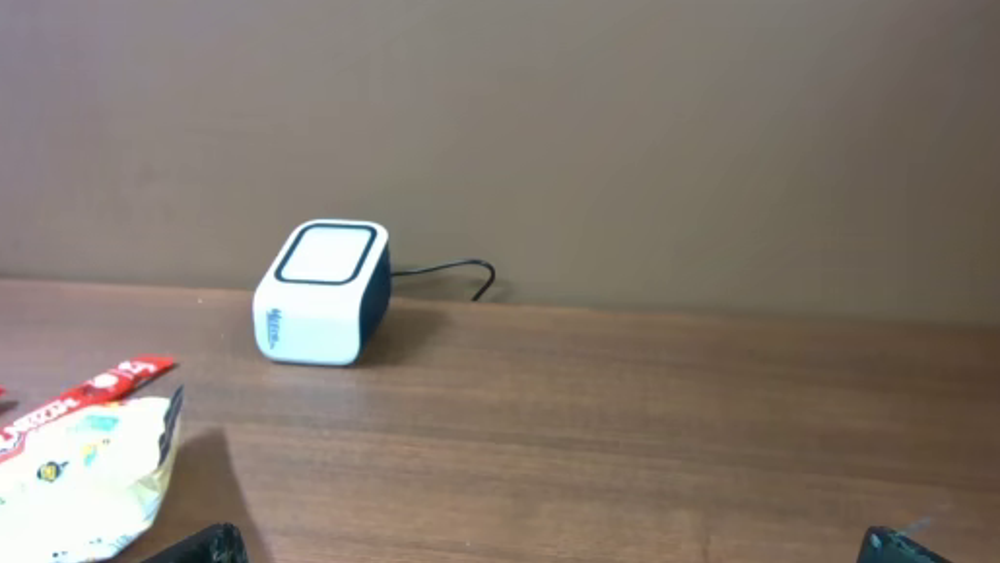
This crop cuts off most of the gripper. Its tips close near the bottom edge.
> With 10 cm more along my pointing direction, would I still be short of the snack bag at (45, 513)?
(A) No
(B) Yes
(B)
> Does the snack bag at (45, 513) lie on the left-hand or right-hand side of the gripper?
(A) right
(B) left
(B)
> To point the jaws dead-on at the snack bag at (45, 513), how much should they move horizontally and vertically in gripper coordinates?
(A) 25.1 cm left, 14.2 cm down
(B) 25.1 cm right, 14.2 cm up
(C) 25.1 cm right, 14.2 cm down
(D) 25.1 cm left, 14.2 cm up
(A)
